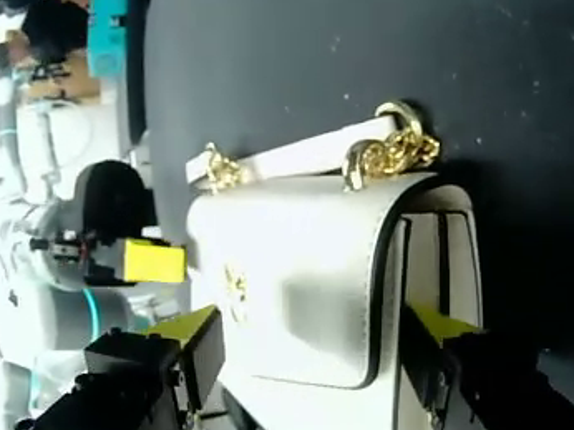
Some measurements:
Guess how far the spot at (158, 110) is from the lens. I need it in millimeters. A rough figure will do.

579 mm

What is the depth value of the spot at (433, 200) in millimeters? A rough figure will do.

96 mm

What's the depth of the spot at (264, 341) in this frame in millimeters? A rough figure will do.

134 mm

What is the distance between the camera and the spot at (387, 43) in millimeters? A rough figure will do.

121 mm

